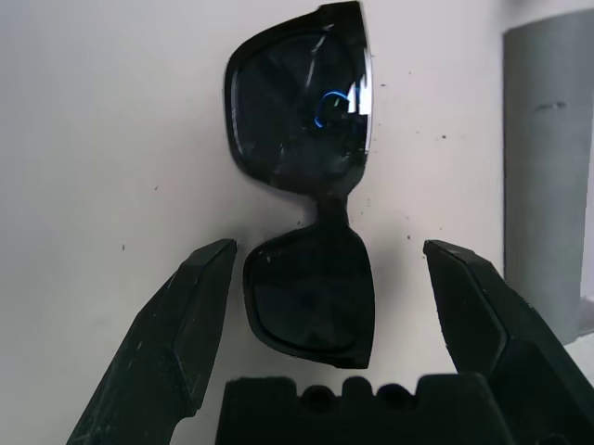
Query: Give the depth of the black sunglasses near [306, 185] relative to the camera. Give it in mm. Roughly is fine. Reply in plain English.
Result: It's roughly 132 millimetres from the lens.
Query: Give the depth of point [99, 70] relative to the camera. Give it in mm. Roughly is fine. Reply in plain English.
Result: It's roughly 117 millimetres from the lens.
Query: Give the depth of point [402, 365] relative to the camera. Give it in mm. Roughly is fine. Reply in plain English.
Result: It's roughly 191 millimetres from the lens.
